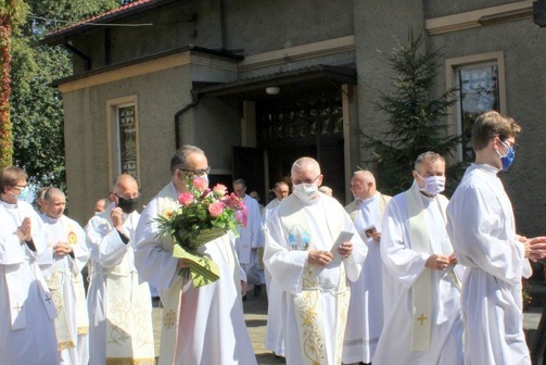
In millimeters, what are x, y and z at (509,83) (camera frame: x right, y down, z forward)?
(3854, -1614, 11533)

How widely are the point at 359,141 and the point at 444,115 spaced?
1.95m

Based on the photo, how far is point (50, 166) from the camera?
90.5ft

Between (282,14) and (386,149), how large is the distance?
468cm

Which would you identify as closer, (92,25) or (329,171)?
(329,171)

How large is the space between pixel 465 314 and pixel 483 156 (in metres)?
0.96

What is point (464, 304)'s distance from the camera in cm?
421

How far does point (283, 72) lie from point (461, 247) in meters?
9.56

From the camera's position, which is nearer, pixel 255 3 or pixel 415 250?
pixel 415 250

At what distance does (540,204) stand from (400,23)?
13.3 feet

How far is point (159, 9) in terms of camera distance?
1681cm

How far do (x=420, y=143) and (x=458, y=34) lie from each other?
7.20 ft

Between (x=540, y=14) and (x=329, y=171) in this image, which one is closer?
(x=540, y=14)

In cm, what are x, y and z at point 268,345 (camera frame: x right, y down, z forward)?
(-5, 184, 784)

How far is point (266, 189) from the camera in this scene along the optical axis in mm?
15659

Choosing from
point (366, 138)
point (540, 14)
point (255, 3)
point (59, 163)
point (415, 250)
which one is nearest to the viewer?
point (415, 250)

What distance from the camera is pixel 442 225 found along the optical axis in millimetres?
5505

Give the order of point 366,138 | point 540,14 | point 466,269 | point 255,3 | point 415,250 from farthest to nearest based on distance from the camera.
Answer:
point 255,3, point 366,138, point 540,14, point 415,250, point 466,269

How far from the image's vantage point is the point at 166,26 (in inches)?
673

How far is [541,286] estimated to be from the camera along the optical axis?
10.4 meters

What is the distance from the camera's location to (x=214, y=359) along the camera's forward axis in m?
4.89

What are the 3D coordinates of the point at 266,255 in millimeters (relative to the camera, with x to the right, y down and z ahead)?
(-48, 536, 5129)

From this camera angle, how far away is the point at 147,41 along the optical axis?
17.6 metres
